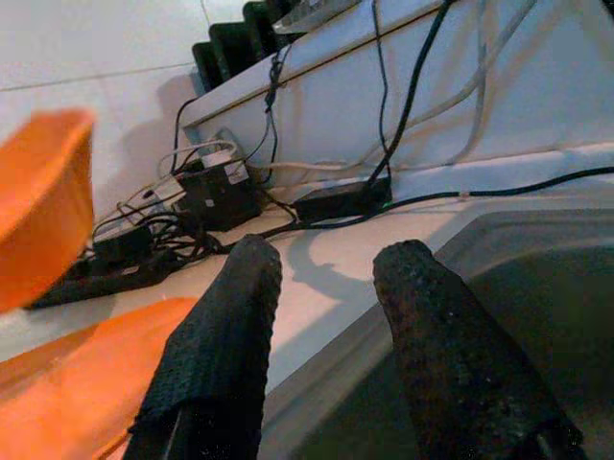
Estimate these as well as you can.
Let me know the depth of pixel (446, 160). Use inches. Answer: Roughly 17.4 in from the viewpoint.
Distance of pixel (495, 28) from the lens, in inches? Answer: Close to 13.5 in.
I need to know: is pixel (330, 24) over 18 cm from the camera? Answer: Yes.
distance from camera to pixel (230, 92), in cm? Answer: It's about 67.0 cm away.
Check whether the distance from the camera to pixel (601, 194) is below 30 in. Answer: Yes.
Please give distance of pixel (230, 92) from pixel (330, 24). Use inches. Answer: 10.6 in
